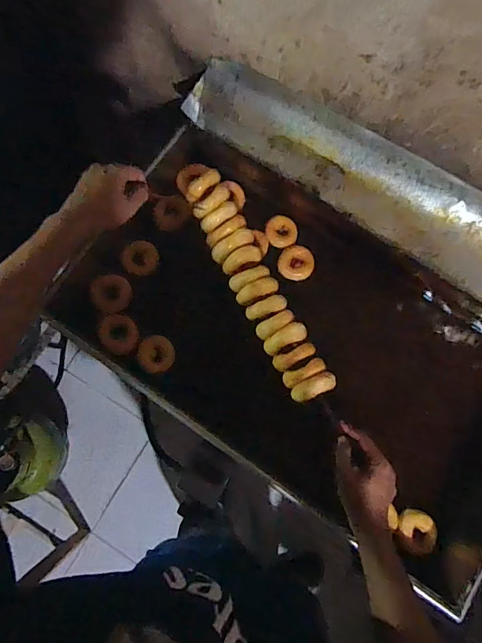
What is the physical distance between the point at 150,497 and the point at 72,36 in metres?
1.304

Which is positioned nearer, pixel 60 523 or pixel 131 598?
pixel 131 598

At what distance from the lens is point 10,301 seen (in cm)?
47.4

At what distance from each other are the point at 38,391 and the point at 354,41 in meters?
1.368

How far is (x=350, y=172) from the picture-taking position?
0.790m

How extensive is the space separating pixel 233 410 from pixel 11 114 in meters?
0.734

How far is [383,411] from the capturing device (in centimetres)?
86.0

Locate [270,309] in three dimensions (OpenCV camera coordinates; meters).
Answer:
(0.048, -0.021, 0.736)

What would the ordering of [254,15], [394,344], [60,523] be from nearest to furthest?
1. [254,15]
2. [394,344]
3. [60,523]

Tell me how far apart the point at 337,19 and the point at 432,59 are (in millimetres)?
139

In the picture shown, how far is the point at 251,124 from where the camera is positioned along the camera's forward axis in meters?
0.797

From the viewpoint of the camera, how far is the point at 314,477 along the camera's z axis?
2.795ft

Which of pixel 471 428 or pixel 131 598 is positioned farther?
pixel 471 428

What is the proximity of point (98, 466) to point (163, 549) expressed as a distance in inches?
34.06

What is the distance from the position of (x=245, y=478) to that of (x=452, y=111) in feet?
2.378

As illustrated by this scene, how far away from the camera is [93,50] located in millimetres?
898

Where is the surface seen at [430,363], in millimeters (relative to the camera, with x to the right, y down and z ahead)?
(361, 81, 858)

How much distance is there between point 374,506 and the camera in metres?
0.611

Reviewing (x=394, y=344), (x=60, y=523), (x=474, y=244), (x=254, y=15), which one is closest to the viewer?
(x=254, y=15)

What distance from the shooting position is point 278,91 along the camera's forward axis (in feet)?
2.479

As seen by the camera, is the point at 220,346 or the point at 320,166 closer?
the point at 320,166

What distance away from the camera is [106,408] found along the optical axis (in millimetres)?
1477

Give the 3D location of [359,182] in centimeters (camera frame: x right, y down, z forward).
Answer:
(21.3, -25.3, 79.2)
